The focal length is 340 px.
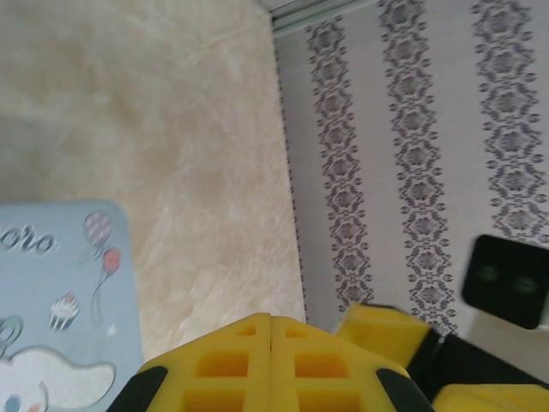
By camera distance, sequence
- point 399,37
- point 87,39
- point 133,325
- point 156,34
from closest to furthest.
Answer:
1. point 133,325
2. point 87,39
3. point 156,34
4. point 399,37

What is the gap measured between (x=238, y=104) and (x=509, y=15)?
427 mm

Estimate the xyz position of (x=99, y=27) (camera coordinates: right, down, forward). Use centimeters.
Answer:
(-14.0, -15.1, 27.7)

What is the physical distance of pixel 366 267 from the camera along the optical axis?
62.3 cm

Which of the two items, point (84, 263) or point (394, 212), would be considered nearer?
point (84, 263)

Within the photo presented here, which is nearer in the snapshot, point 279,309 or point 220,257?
point 220,257

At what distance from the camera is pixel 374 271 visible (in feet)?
2.02

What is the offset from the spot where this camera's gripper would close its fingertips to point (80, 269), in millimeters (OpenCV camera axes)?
(-95, -4, 73)

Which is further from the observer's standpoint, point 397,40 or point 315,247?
point 315,247

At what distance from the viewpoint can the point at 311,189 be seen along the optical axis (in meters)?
0.66

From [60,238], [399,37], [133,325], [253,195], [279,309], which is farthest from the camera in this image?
[399,37]

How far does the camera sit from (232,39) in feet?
1.52

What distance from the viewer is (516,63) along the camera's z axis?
19.57 inches

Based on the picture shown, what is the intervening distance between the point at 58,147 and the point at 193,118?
0.531ft

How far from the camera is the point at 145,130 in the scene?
311 millimetres

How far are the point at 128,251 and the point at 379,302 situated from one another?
531 millimetres

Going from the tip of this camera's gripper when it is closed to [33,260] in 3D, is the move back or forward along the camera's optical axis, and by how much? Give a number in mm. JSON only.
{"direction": "forward", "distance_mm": 54}

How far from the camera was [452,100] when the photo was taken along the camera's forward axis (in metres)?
0.54

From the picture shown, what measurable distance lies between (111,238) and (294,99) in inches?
21.55

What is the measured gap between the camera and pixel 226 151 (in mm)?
426

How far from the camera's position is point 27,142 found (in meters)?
0.22

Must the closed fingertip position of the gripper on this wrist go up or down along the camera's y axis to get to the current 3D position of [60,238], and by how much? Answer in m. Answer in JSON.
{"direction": "up", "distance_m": 0.020}

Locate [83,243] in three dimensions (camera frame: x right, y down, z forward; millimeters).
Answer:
(-94, 17, 170)

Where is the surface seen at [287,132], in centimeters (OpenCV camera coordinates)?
(3.8, -15.2, 67.3)

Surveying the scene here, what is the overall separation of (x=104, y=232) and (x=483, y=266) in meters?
0.21

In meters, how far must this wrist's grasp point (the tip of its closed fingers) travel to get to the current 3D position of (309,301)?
0.61

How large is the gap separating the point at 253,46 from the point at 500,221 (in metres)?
0.47
